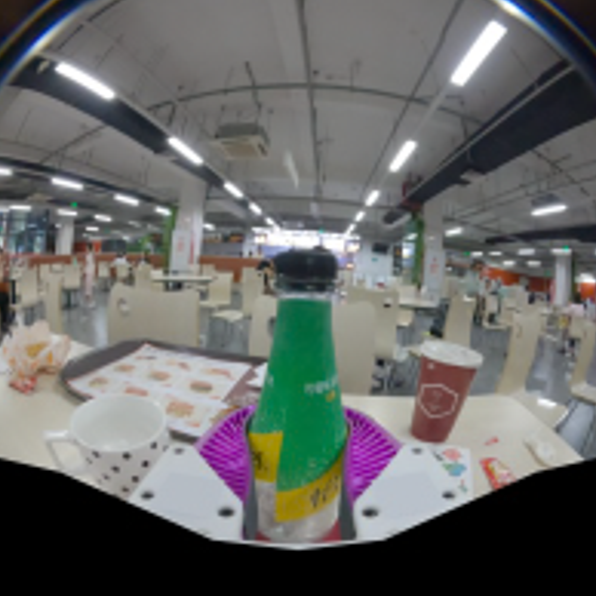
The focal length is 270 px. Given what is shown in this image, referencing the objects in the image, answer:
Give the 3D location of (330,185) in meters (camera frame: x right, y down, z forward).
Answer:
(0.881, -3.097, 6.929)

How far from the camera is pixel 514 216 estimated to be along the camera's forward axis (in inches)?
203.10

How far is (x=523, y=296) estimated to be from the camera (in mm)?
3862

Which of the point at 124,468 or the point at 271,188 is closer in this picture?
the point at 124,468

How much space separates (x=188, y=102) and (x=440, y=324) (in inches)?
189.18

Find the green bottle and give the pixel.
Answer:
(299, 394)

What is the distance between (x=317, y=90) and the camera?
2.997 meters

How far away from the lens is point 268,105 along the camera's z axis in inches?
139.06

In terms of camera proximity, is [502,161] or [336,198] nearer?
[502,161]

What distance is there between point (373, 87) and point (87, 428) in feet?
13.534

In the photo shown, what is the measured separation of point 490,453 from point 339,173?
6.695 meters

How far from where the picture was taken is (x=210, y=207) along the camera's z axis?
7484 millimetres

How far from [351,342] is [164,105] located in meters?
4.829

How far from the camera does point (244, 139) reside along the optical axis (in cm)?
362.9

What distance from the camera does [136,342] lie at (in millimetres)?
535

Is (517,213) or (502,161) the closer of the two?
(502,161)

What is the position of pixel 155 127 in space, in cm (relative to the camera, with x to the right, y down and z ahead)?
(-228.6, -275.3, 316.3)

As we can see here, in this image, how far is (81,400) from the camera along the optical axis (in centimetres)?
27.4
